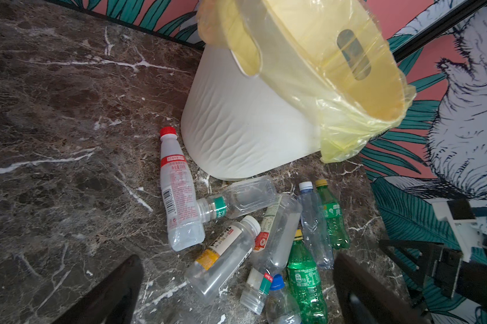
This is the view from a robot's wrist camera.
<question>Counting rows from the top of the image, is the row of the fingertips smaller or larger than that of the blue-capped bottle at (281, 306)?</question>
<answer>smaller</answer>
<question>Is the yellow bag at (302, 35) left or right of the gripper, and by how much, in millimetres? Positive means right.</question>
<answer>122</answer>
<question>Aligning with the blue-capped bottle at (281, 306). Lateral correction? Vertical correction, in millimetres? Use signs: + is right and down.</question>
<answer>[79, 296]</answer>
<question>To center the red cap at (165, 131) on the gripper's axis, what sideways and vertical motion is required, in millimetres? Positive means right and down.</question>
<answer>[-134, 41]</answer>
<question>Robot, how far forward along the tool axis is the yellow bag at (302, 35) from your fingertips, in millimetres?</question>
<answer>352</answer>
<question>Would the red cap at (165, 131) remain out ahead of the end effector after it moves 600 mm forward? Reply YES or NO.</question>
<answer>NO</answer>
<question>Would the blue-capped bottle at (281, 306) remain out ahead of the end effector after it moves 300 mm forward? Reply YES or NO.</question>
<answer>NO</answer>
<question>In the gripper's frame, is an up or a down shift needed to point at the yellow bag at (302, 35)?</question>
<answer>up</answer>
